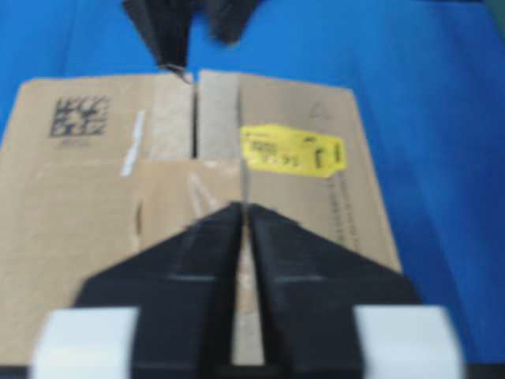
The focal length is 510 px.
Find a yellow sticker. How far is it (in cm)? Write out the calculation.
Pixel: (274, 148)
Edge pixels: (241, 144), (345, 156)
Size in pixels = sqrt((345 - 241)^2 + (156 - 144)^2) = 105 px
Real size: about 6.4 cm
Distance = focal length * real size / size in pixels = 510 * 6.4 / 105 = 31.1 cm
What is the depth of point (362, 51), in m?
0.55
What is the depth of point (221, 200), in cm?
25.8
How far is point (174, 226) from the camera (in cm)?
24.6
